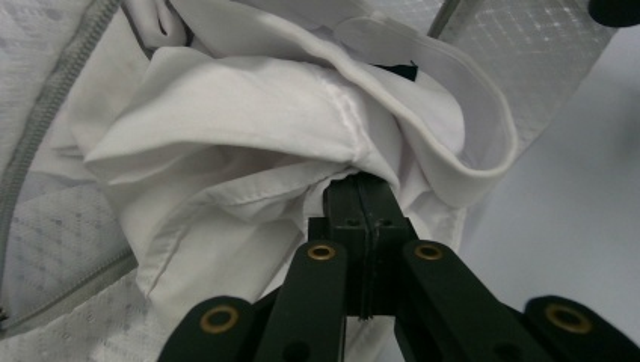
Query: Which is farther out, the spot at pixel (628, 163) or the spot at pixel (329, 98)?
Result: the spot at pixel (628, 163)
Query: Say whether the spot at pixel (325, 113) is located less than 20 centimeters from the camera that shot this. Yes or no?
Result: yes
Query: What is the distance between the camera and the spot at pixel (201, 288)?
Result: 9.3 centimeters
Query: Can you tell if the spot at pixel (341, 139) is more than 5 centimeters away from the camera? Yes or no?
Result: yes
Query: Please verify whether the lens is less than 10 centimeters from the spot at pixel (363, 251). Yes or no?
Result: yes
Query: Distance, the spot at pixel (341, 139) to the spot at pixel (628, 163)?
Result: 16.6 centimeters
